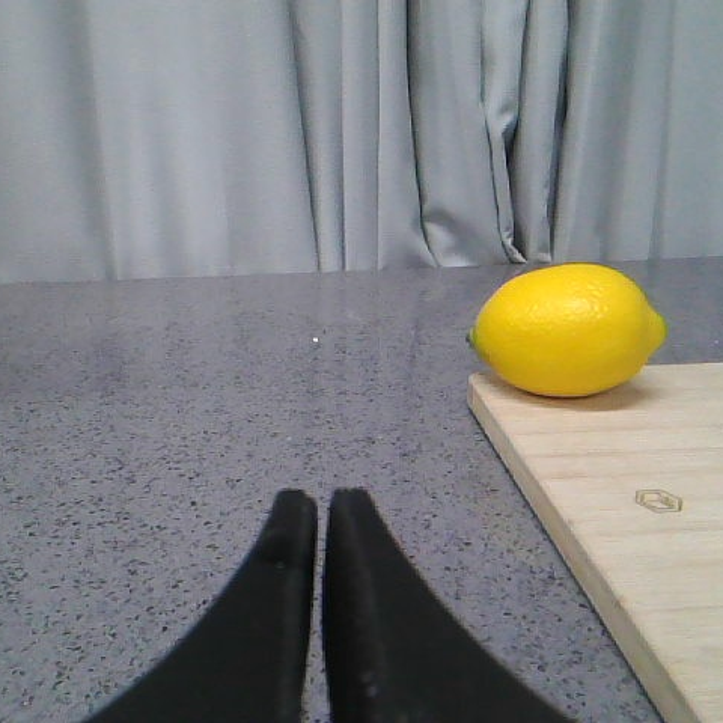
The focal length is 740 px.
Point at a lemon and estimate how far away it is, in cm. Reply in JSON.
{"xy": [568, 330], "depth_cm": 34.5}
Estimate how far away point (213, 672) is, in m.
0.064
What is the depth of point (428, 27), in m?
0.657
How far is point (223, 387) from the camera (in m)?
0.449
